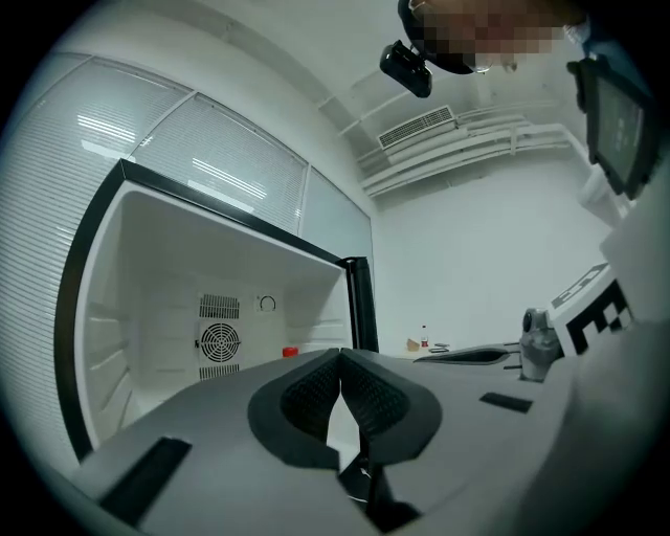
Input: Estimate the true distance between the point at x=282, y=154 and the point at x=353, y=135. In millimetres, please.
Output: 1375 millimetres
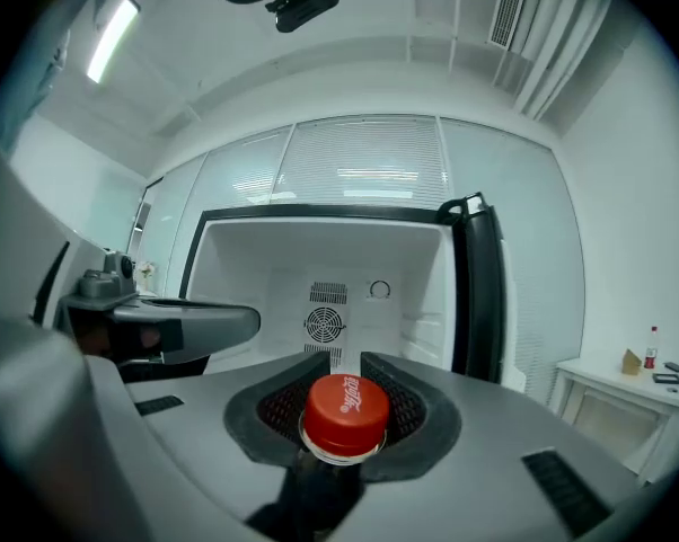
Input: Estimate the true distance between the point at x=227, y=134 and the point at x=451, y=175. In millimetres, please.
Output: 2112 millimetres
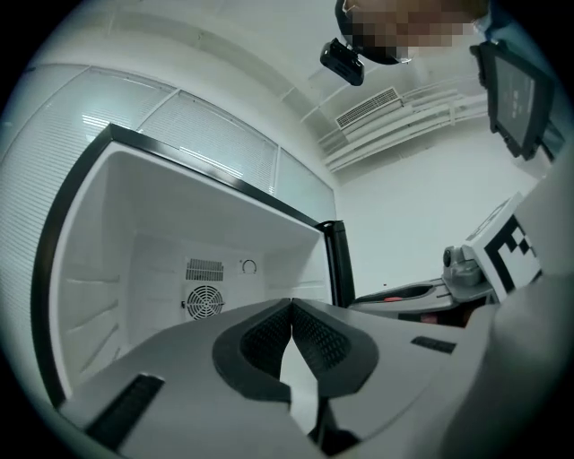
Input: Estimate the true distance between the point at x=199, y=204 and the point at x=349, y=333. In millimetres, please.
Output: 202 millimetres
